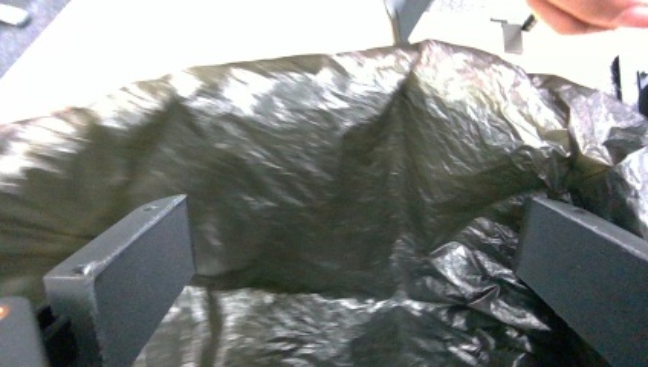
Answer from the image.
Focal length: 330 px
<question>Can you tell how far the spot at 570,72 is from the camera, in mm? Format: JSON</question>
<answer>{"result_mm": 353}</answer>
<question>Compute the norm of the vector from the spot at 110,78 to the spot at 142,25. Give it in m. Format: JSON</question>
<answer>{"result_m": 0.082}</answer>
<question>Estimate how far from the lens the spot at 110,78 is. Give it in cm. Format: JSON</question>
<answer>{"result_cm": 35.4}</answer>
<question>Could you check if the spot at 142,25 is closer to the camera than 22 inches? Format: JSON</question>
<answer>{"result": true}</answer>
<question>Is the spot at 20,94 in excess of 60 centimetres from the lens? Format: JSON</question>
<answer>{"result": false}</answer>
